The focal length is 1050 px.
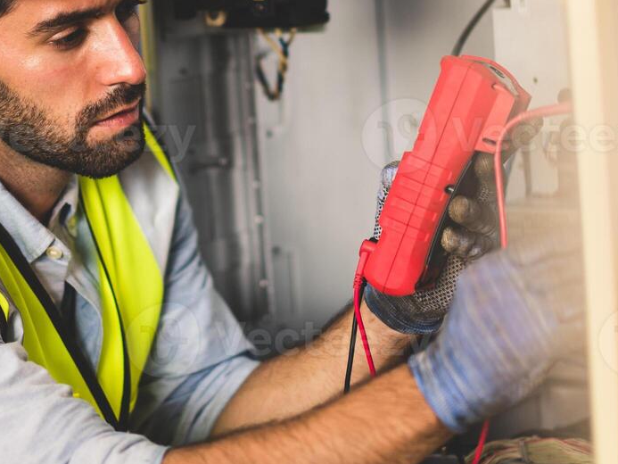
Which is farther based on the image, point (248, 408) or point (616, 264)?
point (248, 408)

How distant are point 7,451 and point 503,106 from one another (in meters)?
0.55

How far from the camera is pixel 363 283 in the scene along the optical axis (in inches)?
45.6

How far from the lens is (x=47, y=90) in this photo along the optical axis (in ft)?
3.71

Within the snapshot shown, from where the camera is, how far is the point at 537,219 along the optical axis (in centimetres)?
121

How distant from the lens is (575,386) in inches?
62.7

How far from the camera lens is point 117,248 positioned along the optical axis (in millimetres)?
1368

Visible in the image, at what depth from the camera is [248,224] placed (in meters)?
1.81

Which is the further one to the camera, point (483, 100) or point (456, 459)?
point (456, 459)

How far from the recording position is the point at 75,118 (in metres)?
1.15

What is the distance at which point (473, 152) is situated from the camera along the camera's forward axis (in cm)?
104

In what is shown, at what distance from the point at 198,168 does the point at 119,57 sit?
0.56 meters

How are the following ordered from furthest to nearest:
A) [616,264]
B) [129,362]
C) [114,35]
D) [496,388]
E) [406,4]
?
[406,4] → [129,362] → [114,35] → [496,388] → [616,264]

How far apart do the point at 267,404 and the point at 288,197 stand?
1.81 ft

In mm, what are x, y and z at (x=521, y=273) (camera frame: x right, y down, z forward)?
(173, 33, 883)

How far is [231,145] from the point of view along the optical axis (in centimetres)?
176

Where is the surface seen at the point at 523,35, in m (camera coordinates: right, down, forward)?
(0.27, -0.25, 1.36)

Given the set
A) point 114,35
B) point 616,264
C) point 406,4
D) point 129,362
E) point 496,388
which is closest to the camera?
point 616,264

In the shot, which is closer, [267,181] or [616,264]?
[616,264]

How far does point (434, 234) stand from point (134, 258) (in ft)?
1.58

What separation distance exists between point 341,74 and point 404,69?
0.35 feet

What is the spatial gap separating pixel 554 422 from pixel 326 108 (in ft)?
2.04

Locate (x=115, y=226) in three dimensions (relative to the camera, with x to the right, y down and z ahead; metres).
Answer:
(-0.25, -0.01, 1.37)
